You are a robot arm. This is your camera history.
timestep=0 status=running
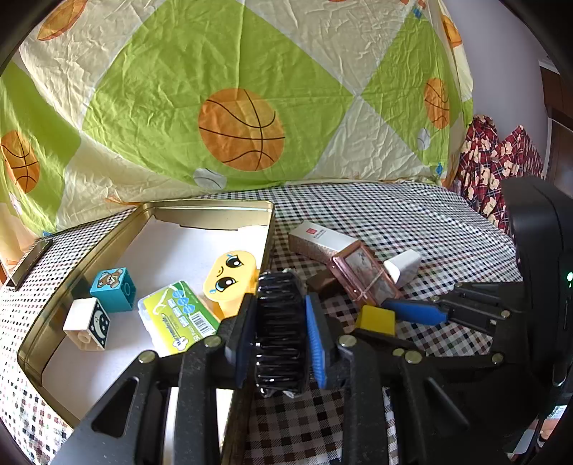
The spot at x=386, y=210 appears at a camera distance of 14.8 inches.
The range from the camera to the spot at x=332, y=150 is 16.3 inches.
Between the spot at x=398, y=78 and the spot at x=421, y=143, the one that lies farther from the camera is the spot at x=421, y=143.
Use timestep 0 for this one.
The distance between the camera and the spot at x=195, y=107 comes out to 11.5 inches.
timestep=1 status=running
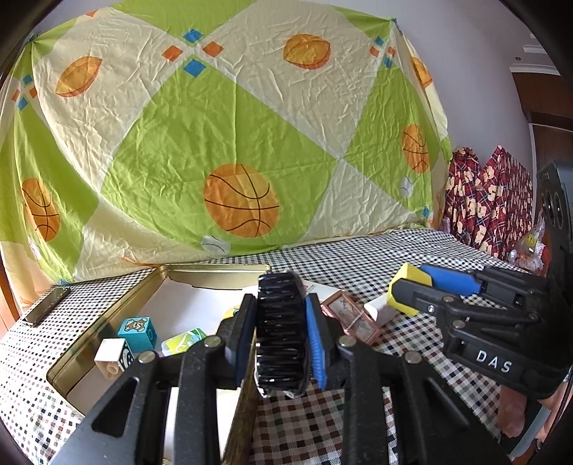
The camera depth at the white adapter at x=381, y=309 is 8.8 inches.
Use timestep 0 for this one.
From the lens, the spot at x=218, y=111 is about 12.1 inches away.
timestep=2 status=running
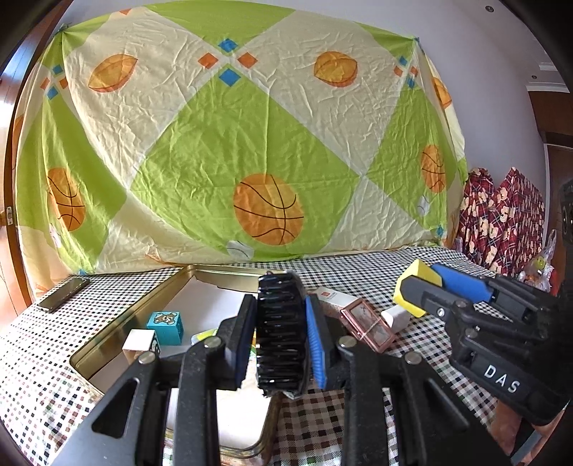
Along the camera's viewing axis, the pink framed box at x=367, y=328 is 9.0 inches out.
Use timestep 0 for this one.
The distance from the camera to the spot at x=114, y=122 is 9.9 inches.
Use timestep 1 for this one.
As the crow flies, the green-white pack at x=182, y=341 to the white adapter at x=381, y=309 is 8.6 inches.
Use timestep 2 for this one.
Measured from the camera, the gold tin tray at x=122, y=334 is 7.8 inches away.
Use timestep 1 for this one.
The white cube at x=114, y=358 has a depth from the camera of 5.8 inches.
